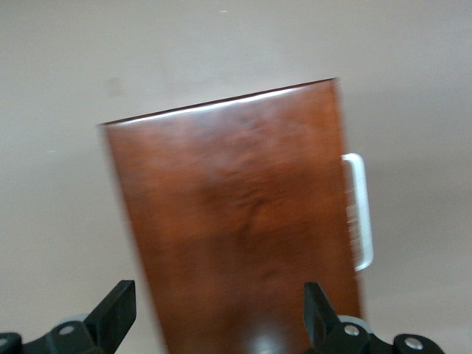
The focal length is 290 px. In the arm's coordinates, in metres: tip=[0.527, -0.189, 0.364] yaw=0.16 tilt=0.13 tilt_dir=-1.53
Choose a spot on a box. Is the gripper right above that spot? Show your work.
Box: pixel (236, 222)
Where the gripper would land: (231, 204)
Error right in the picture ≈ 0.005 m
Error up in the picture ≈ -0.020 m
Picture right, in the arm's axes = (cos(yaw), sin(yaw)) = (cos(0.16), sin(0.16)) = (0.987, 0.159)
Picture up, in the arm's axes = (-sin(yaw), cos(yaw)) = (-0.159, 0.987)
Move = error right * picture right + error up * picture up = 0.005 * (0.987, 0.159) + (-0.020) * (-0.159, 0.987) = (0.008, -0.019) m
Target = tip + move = (0.527, -0.189) + (0.008, -0.019) = (0.535, -0.208) m
Length of the move = sqrt(0.008^2 + (-0.019)^2) = 0.021 m
Lined up (within 0.02 m)? 0.021 >= 0.02, so no
